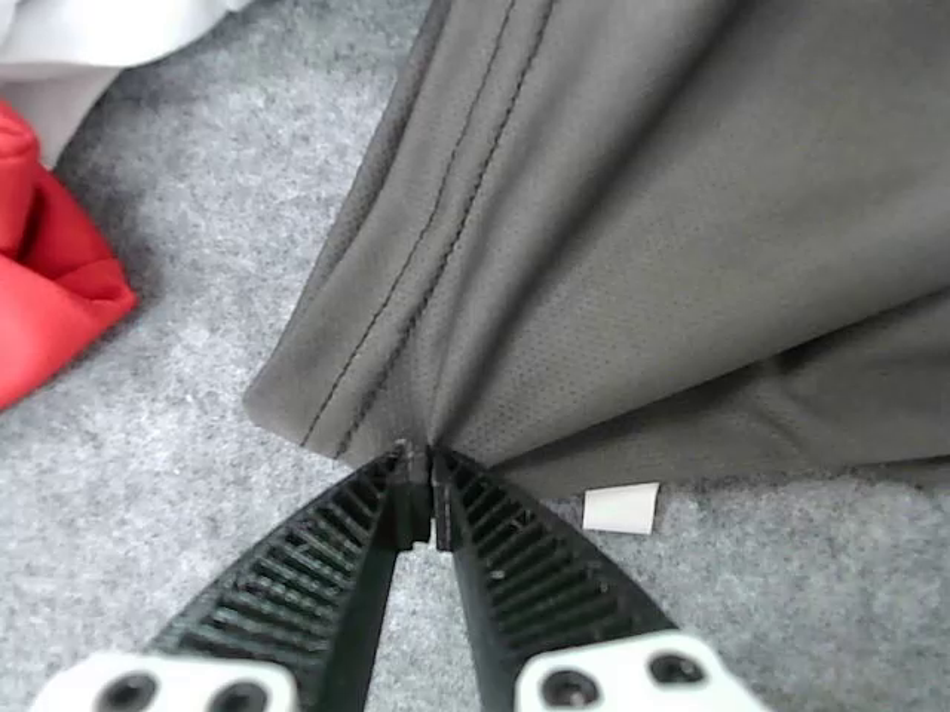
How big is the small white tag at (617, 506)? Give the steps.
Physical span: about 1.5 cm
Edges: (583, 504), (654, 509)
Span in the image = sqrt((654 - 583)^2 + (509 - 504)^2) = 71 px
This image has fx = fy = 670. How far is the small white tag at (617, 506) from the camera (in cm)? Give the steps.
Depth = focal length * physical span / span in the image = 670 * 1.5 / 71 = 14.2 cm
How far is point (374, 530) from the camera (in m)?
0.103
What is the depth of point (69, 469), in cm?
15.2
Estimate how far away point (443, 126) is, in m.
0.134
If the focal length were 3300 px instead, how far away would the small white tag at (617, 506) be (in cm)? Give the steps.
Depth = focal length * physical span / span in the image = 3300 * 1.5 / 71 = 69.7 cm
